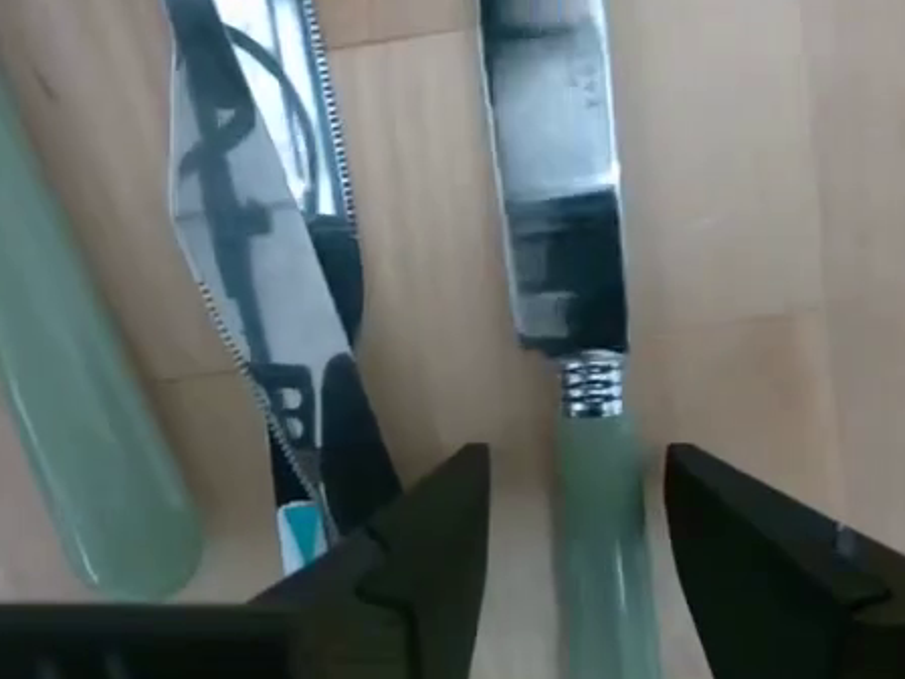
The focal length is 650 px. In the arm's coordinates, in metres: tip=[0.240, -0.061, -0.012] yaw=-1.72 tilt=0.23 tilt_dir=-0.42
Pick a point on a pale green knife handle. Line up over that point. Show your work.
Pale green knife handle: pixel (594, 548)
Where the gripper would land: (574, 467)
Error right in the picture ≈ 0.003 m
Error up in the picture ≈ -0.012 m
Picture right, in the arm's axes = (cos(yaw), sin(yaw)) = (cos(-1.72), sin(-1.72)) = (-0.149, -0.989)
Picture up, in the arm's axes = (-sin(yaw), cos(yaw)) = (0.989, -0.149)
Move = error right × picture right + error up × picture up = 0.003 × (-0.149, -0.989) + (-0.012) × (0.989, -0.149) = (-0.012, -0.001) m
Goal = tip + move = (0.240, -0.061) + (-0.012, -0.001) = (0.228, -0.062) m
Distance to move = √((-0.012)² + (-0.001)²) = 0.012 m
Lined up to begin with (within 0.02 m)? 0.012 < 0.02, so yes
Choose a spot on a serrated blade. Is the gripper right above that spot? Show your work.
Serrated blade: pixel (249, 251)
Where the gripper would land: (574, 467)
Error right in the picture ≈ -0.050 m
Error up in the picture ≈ 0.036 m
Picture right, in the arm's axes = (cos(yaw), sin(yaw)) = (cos(-1.72), sin(-1.72)) = (-0.149, -0.989)
Picture up, in the arm's axes = (-sin(yaw), cos(yaw)) = (0.989, -0.149)
Move = error right × picture right + error up × picture up = -0.050 × (-0.149, -0.989) + 0.036 × (0.989, -0.149) = (0.043, 0.044) m
Goal = tip + move = (0.240, -0.061) + (0.043, 0.044) = (0.283, -0.017) m
Distance to move = √(0.043² + 0.044²) = 0.062 m
Lined up (within 0.02 m)? 0.062 ≥ 0.02, so no
